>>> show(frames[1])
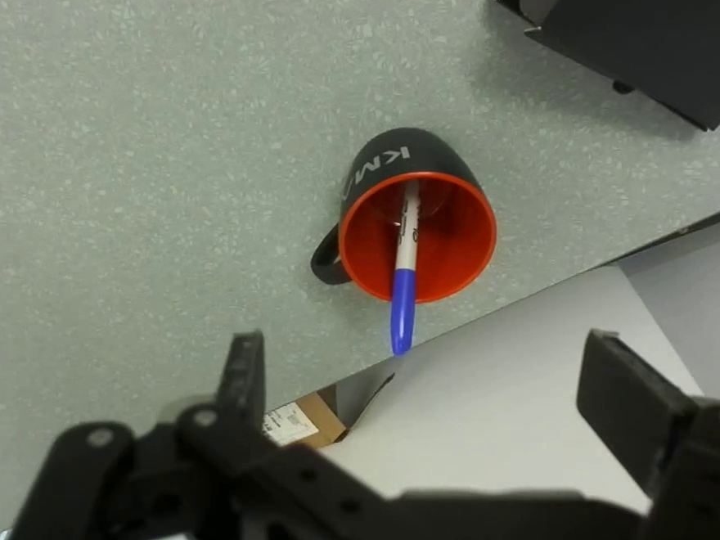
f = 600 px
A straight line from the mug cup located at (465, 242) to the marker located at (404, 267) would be forty-five millimetres long.
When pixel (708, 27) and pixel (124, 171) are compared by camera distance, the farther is pixel (124, 171).
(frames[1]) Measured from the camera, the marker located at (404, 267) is three hundred fifty-nine millimetres away.
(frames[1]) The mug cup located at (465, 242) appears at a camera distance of three hundred seventy-seven millimetres.
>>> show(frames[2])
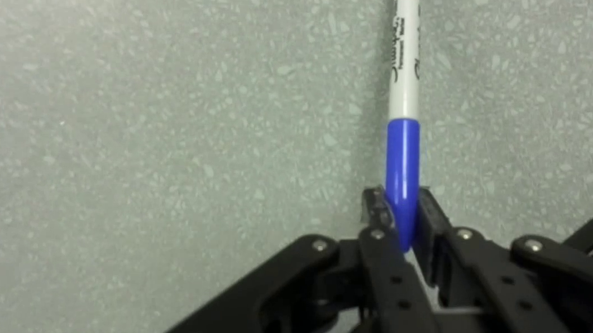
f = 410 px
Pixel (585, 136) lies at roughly one hundred ninety-one millimetres from the camera.
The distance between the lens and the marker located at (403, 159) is one hundred fifty-seven millimetres.
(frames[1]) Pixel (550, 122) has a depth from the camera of three hundred ninety-eight millimetres.
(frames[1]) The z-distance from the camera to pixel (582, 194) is four hundred thirty millimetres.
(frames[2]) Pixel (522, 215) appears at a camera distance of two hundred twelve millimetres.
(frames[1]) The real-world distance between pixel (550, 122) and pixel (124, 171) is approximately two hundred eighty-five millimetres.
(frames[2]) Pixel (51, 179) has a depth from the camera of two hundred seventy-five millimetres.
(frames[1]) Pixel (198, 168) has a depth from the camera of four hundred six millimetres.
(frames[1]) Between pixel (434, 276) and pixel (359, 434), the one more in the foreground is pixel (434, 276).
